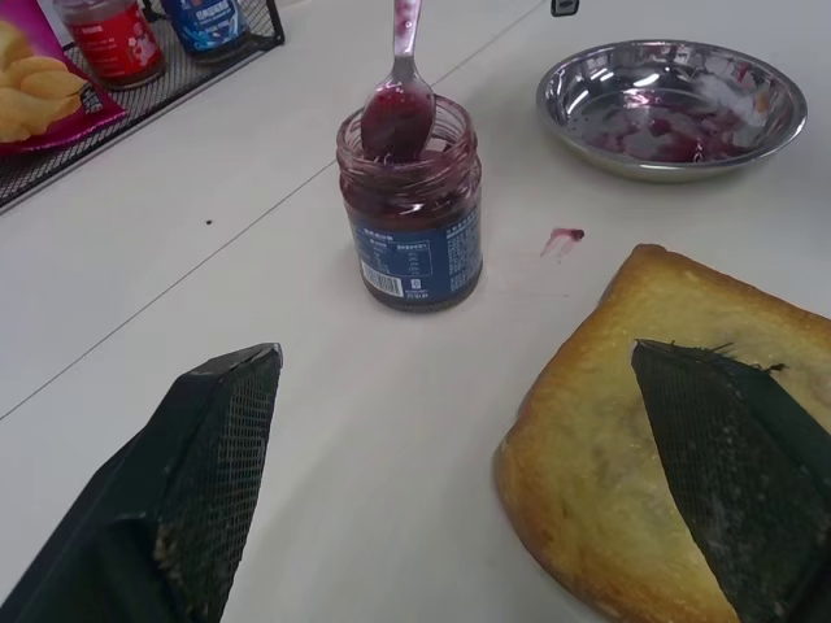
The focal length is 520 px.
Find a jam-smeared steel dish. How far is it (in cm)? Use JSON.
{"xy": [670, 103], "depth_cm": 31.9}
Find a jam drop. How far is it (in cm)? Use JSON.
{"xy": [578, 235], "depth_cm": 26.0}
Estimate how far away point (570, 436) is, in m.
0.172
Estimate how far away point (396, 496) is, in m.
0.185
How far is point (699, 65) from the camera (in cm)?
31.7
